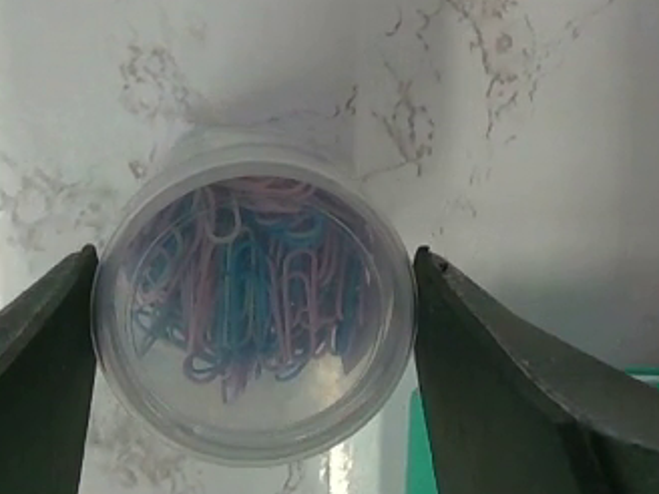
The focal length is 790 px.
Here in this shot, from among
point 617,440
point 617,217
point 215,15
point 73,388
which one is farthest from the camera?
point 617,217

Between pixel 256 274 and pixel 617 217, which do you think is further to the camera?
pixel 617 217

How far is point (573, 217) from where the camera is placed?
0.701 feet

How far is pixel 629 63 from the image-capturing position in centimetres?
20.3

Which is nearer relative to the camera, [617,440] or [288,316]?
[617,440]

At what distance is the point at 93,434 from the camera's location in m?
0.224

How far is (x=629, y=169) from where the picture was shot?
21.1 cm

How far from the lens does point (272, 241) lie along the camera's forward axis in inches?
6.13

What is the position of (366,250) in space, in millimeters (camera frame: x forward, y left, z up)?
(158, -7, 0)

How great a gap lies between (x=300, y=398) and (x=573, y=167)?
100mm

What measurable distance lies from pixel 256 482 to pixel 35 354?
0.140 metres

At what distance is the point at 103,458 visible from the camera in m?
0.226

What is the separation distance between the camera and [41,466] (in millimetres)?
106

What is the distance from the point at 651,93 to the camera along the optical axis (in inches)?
8.08

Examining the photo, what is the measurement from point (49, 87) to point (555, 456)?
159 millimetres

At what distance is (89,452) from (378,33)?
14.2cm

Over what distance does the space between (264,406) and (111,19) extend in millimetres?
103

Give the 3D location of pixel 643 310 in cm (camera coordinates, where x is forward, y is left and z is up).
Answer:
(22.3, -8.5, -1.7)

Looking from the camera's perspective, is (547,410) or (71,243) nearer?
(547,410)

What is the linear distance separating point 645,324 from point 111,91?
0.157 metres

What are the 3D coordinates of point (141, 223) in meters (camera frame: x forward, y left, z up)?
(0.148, 0.036, 0.004)

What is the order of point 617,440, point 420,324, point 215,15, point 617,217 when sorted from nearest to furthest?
point 617,440
point 420,324
point 215,15
point 617,217

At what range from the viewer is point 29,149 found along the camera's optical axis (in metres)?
0.199
